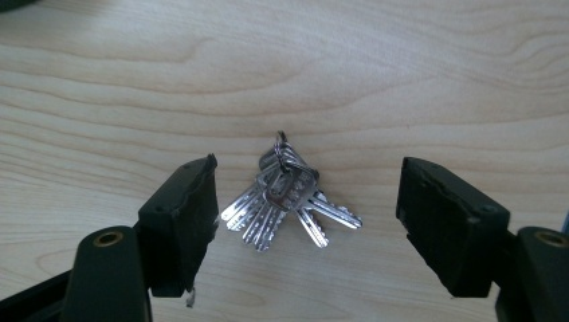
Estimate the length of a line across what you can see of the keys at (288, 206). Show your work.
Physical size ≈ 5.0 cm
Edge pixels: (247, 243), (318, 180)
Apparent size = √((318 − 247)² + (243 − 180)²) = 95 px
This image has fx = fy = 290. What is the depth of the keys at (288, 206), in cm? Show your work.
Depth = focal length × physical size / apparent size = 290 × 5.0 / 95 = 15.3 cm
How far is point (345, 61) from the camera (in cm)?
13.7
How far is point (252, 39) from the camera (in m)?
0.135
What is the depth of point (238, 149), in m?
0.145
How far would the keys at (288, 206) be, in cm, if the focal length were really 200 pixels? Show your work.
Depth = focal length × physical size / apparent size = 200 × 5.0 / 95 = 10.5 cm
